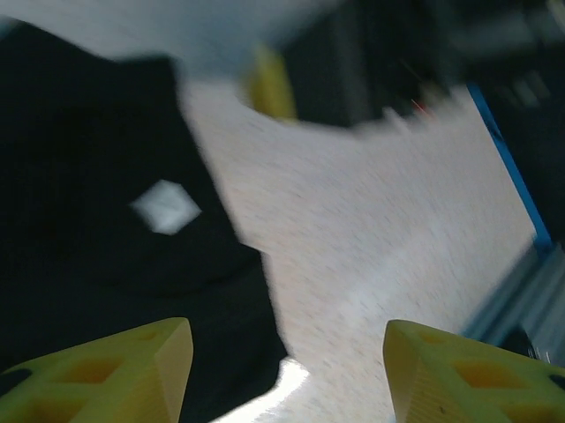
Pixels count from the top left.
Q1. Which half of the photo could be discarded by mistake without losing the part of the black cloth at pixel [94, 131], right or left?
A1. right

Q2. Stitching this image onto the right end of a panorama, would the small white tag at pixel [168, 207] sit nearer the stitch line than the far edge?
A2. yes

